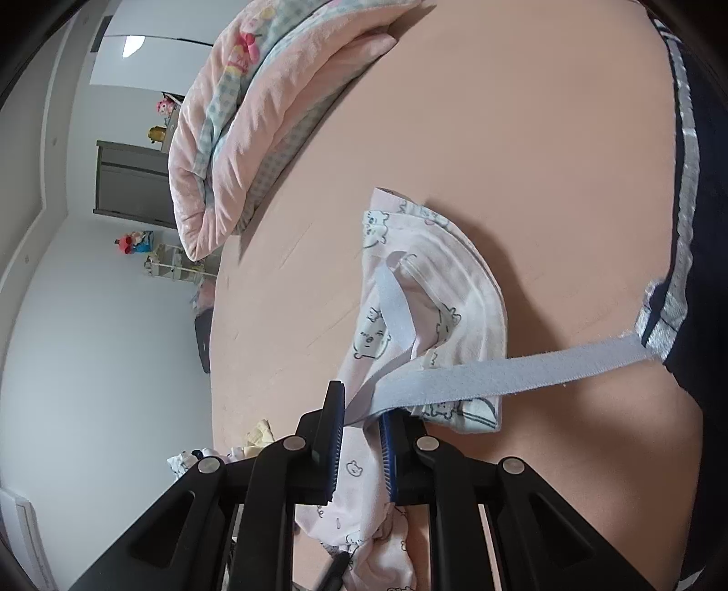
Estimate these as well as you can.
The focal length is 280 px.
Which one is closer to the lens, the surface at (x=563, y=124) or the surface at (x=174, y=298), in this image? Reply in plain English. Closer: the surface at (x=563, y=124)
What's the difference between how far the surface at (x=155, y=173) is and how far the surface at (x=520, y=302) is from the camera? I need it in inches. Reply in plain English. I'd say 66.6 inches.
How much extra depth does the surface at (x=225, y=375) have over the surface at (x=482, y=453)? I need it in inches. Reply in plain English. Depth difference is 25.8 inches.
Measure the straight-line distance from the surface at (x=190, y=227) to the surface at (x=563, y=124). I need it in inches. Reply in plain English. About 35.7 inches apart.
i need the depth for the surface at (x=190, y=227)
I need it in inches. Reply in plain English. 28.3 inches or so.
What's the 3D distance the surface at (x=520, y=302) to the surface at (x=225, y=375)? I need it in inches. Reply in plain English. roughly 34.2 inches
